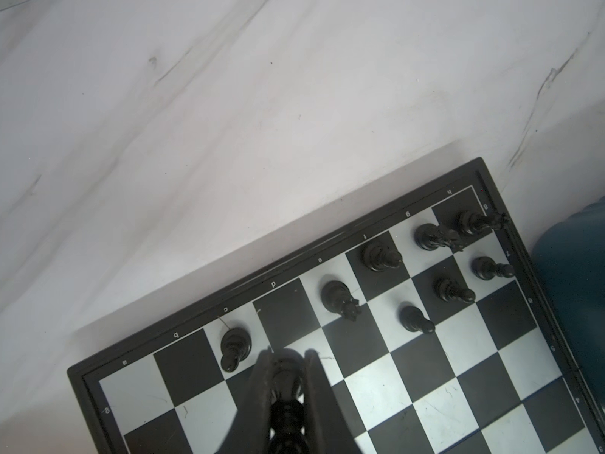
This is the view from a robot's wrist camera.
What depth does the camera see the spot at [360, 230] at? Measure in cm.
18.3 centimeters
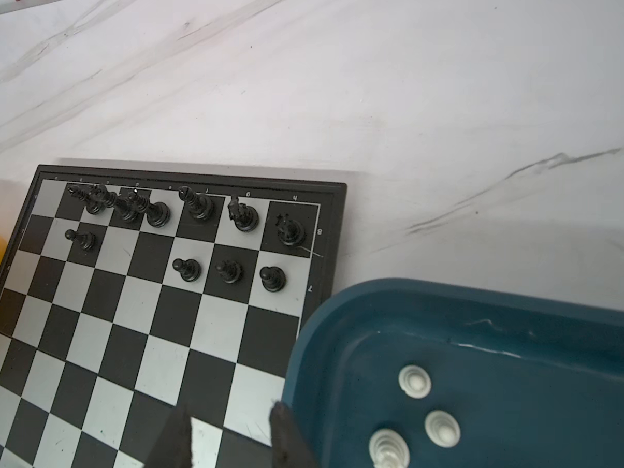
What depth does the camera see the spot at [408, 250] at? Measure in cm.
24.6 centimeters
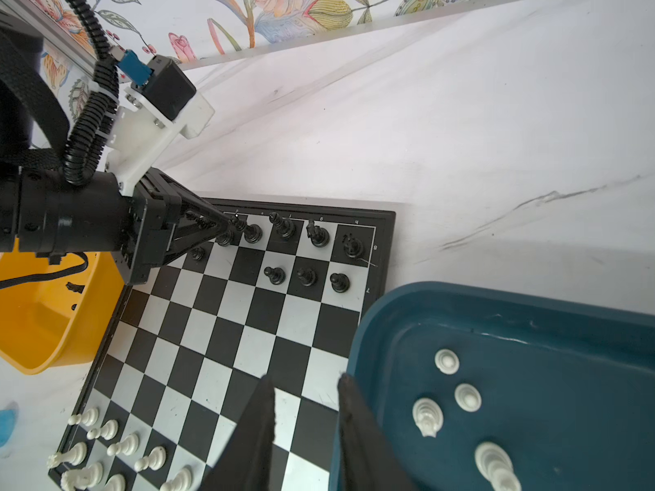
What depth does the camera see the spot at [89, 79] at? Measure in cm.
59.4 centimeters
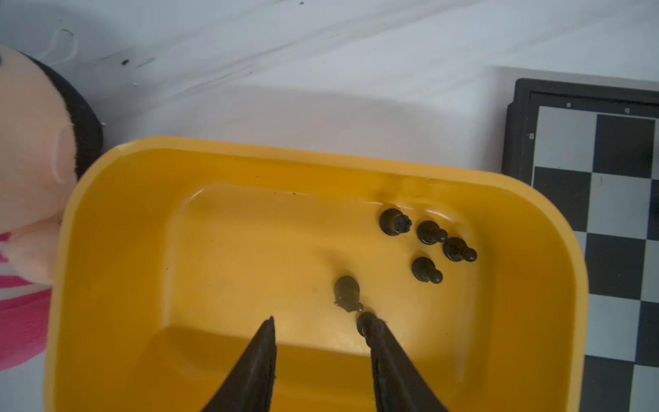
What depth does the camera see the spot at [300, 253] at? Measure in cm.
17.1 centimeters
